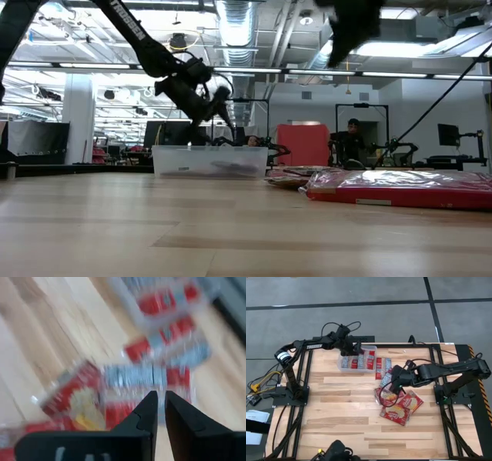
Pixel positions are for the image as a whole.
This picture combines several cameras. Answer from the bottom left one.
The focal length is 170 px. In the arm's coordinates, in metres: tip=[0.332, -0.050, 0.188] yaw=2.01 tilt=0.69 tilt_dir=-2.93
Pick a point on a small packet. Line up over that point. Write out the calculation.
Small packet: at (133, 376)
Going straight down, the gripper lands at: (130, 412)
Offset right in the image ≈ 0.002 m
Offset up in the image ≈ 0.063 m
Image right, in the arm's axes = (cos(yaw), sin(yaw)) = (cos(2.01), sin(2.01)) = (-0.425, 0.905)
Image up, in the arm's axes = (-sin(yaw), cos(yaw)) = (-0.905, -0.425)
Move = offset right · image right + offset up · image up = 0.002 · (-0.425, 0.905) + 0.063 · (-0.905, -0.425) = (-0.058, -0.025) m
Goal = tip + move = (0.332, -0.050) + (-0.058, -0.025) = (0.274, -0.075) m
Distance to move = √((-0.058)² + (-0.025)²) = 0.063 m
Lined up before moving (within 0.02 m)? 0.063 ≥ 0.02, so no
